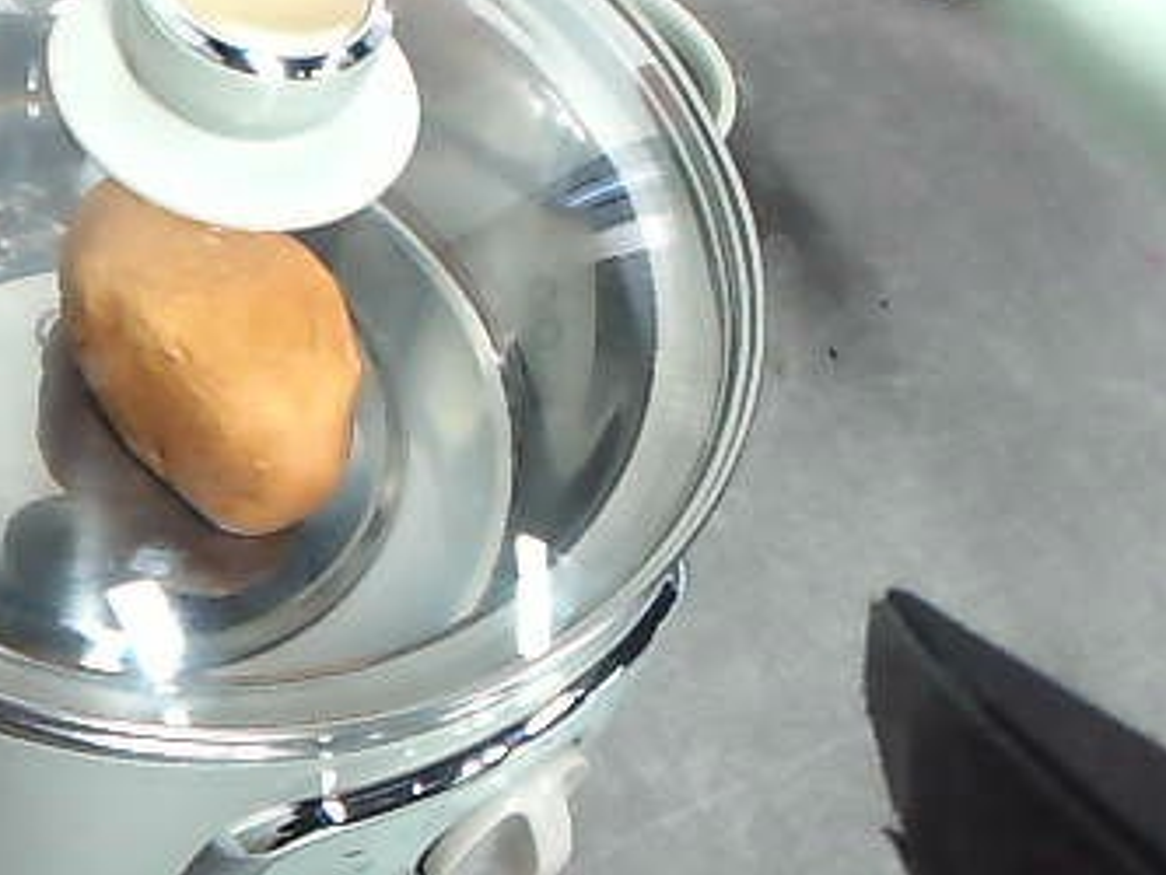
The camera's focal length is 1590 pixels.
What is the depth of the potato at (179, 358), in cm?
37.5
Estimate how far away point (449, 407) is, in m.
0.427
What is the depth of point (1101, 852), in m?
0.091
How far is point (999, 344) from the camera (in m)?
0.563
